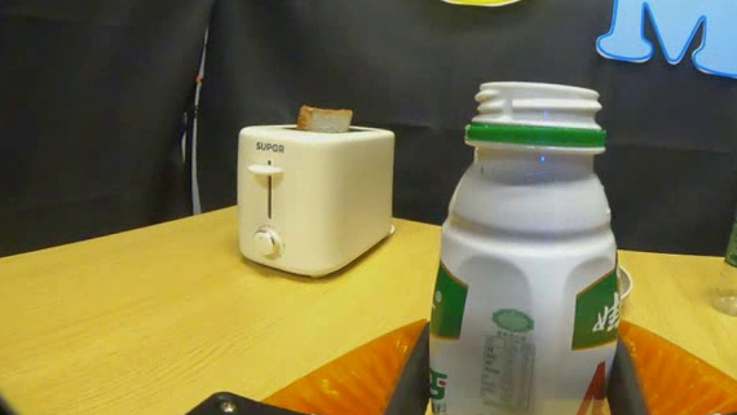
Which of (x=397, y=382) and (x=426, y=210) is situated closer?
(x=397, y=382)

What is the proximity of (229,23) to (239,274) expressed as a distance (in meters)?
0.685

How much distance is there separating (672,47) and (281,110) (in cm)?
77.1

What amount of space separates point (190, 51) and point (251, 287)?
2.232 ft

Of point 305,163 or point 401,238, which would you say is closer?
point 305,163

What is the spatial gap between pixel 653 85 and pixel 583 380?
2.348 feet

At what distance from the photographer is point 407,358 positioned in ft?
0.406

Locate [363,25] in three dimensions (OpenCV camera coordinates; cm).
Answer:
(-3.1, -38.9, 74.6)

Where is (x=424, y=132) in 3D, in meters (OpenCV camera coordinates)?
(0.100, -0.156, 0.756)

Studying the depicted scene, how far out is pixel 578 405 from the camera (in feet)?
0.325

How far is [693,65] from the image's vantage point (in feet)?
1.779

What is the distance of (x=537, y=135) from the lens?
0.085 m

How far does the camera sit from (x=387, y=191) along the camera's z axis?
0.551 m

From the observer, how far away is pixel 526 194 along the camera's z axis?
9.0 centimetres

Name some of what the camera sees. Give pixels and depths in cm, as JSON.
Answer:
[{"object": "orange coaster", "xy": [358, 379], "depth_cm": 11.3}, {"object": "uncapped white juice bottle", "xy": [524, 308], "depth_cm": 9.1}]

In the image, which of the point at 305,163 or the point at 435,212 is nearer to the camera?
the point at 305,163

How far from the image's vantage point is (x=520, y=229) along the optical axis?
0.296ft

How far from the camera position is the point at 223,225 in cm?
64.2
